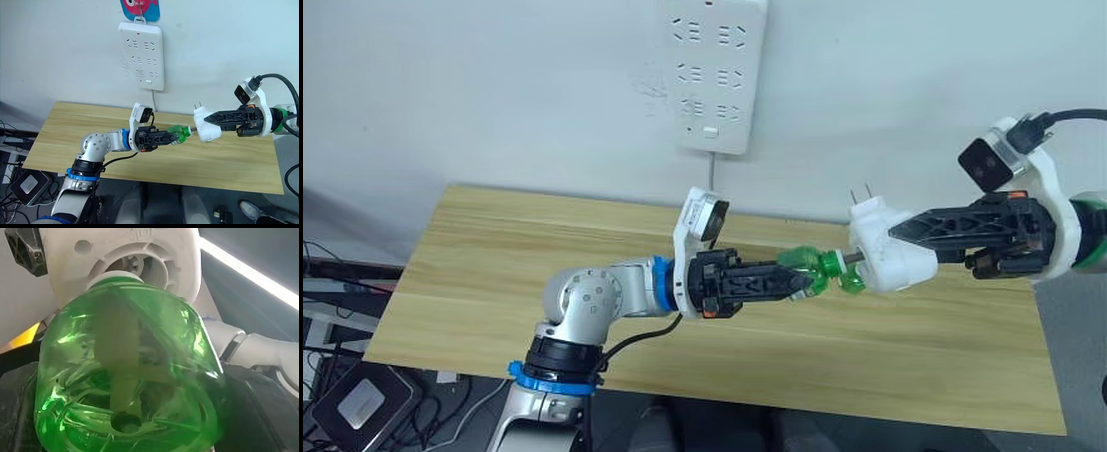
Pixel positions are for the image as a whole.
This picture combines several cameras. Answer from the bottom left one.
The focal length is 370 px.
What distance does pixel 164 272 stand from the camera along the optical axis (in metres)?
0.132

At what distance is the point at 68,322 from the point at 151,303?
2.1 cm

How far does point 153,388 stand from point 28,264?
0.269ft

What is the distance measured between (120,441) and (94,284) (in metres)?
0.057

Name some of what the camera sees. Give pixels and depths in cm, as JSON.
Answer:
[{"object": "thin wick stem", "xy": [117, 352], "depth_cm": 7.7}]

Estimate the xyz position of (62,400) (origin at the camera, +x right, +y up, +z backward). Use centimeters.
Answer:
(-1.8, -1.3, -7.5)

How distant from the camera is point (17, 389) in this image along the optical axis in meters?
0.077

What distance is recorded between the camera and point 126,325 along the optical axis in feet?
0.272

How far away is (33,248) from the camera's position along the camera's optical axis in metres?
0.125

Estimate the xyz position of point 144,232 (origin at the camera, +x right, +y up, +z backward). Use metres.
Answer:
(-0.002, 0.034, -0.117)

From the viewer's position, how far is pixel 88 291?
3.72 inches

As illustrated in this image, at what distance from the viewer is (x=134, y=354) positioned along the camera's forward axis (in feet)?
0.249

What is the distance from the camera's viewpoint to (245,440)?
7.7 cm

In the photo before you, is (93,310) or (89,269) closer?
(93,310)

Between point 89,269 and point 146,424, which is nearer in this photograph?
point 146,424

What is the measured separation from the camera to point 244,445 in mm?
78

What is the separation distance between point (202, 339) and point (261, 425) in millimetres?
24
